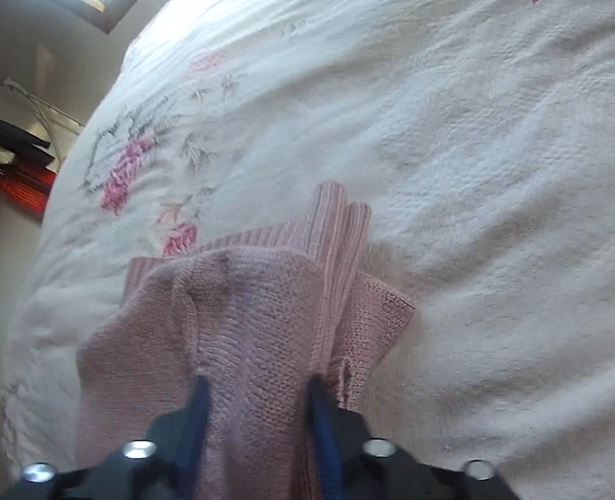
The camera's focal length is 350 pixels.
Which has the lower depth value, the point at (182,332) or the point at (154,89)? The closer one is the point at (182,332).
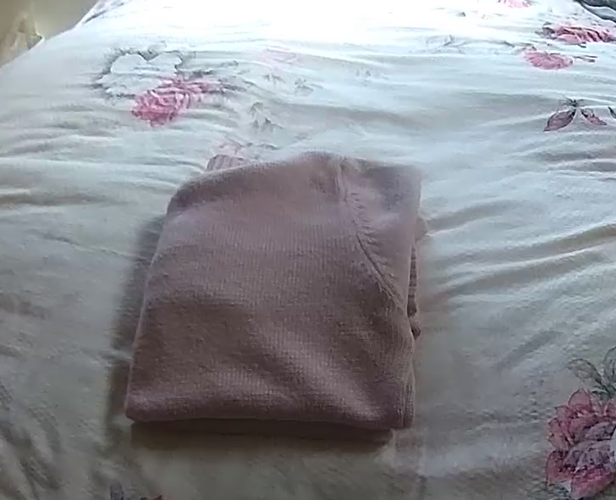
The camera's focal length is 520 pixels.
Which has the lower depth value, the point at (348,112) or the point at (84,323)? The closer one is the point at (84,323).
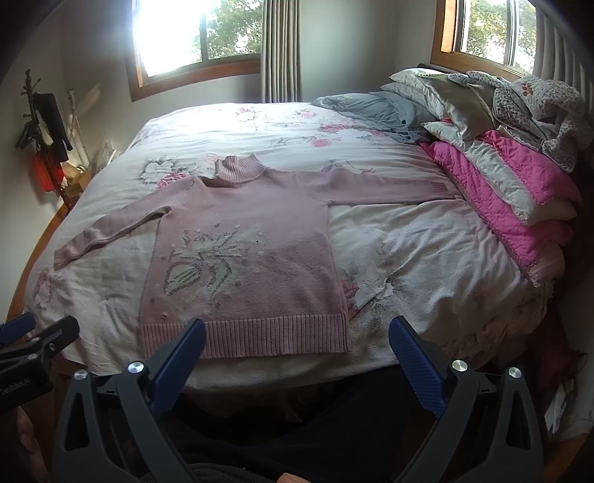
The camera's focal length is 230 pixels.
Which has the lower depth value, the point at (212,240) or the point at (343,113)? The closer one is the point at (212,240).
